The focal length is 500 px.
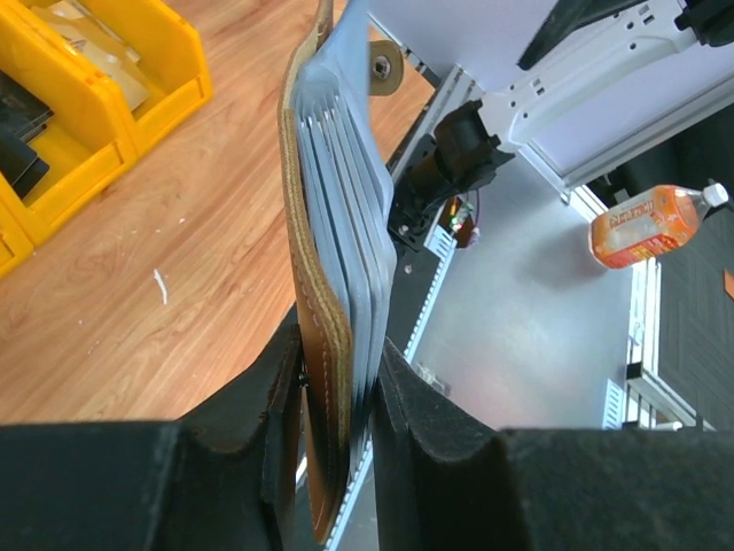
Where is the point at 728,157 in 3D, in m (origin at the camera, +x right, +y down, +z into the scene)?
(1.658, -0.539, 2.337)

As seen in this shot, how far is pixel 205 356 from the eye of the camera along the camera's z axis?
0.44m

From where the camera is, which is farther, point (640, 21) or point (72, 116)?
point (640, 21)

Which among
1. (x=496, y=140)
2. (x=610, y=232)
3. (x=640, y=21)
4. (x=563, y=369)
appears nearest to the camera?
(x=640, y=21)

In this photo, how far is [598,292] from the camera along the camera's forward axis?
2.839 feet

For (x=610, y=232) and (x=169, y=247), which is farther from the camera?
(x=610, y=232)

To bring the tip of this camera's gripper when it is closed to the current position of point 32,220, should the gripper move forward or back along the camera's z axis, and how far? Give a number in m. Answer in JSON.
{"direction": "forward", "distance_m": 0.205}

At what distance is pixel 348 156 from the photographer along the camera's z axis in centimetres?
10.8

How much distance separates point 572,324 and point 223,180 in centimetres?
57.1

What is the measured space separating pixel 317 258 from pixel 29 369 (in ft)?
1.19

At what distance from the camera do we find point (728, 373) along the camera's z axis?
3204 mm

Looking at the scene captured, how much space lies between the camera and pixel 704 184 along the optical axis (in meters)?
2.36

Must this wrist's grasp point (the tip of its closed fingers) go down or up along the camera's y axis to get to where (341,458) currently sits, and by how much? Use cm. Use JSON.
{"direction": "down", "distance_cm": 2.1}

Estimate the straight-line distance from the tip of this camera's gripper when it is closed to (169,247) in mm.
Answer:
356

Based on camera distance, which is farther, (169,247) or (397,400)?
(169,247)

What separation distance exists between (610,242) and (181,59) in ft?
2.41

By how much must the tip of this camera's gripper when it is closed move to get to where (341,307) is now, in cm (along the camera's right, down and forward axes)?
(0.3, -1.4, -4.8)

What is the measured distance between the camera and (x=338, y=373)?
103mm

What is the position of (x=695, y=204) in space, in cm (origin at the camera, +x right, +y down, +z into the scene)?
(52.0, -11.1, 80.4)

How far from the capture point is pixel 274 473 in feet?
0.28

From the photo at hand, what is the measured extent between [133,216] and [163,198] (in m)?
0.04

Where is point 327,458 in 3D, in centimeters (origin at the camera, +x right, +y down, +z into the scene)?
(-0.9, 4.2, 11.1)

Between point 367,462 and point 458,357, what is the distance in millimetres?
187

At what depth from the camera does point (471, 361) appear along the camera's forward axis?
2.056 feet

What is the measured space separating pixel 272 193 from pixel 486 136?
9.69 inches

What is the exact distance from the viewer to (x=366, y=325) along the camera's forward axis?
0.344 ft

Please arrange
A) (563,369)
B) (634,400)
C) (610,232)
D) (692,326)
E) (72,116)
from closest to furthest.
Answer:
(72,116) → (563,369) → (634,400) → (610,232) → (692,326)
